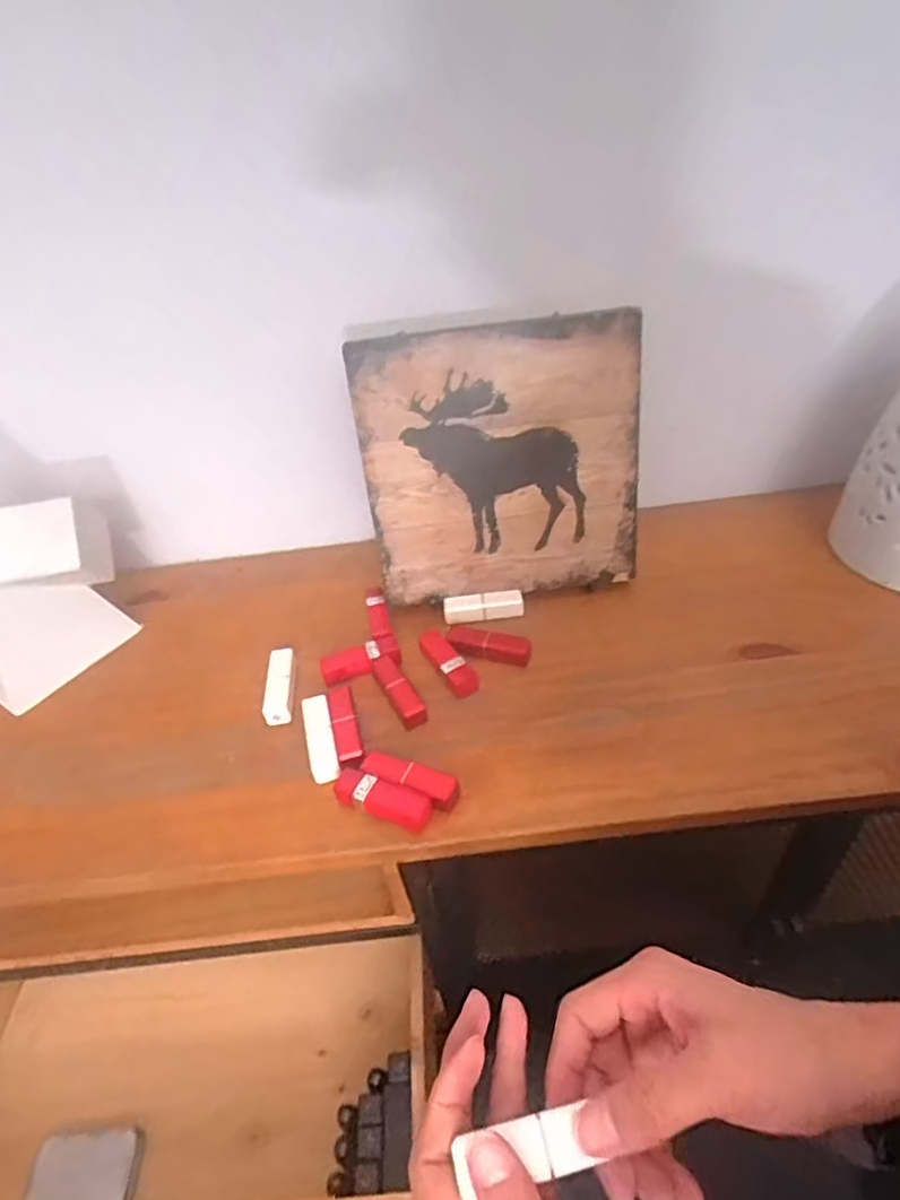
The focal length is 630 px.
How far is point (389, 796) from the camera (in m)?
0.466
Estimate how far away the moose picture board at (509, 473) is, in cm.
59.2
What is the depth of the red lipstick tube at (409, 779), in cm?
48.8
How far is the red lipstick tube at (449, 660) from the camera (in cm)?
58.4
